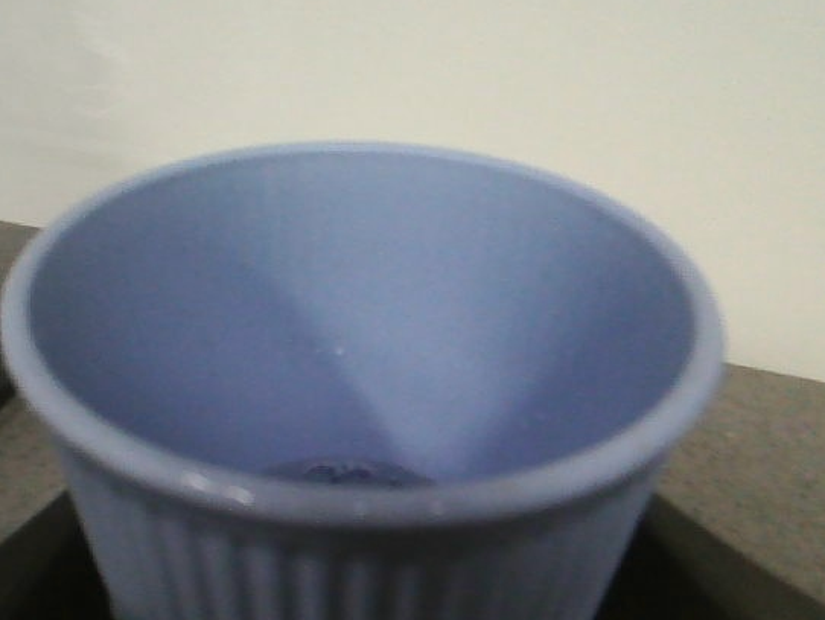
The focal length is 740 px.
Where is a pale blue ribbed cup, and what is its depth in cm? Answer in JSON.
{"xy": [364, 395], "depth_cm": 13.8}
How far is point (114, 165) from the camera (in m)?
0.417
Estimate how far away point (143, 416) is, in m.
0.110
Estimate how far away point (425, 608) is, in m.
0.061
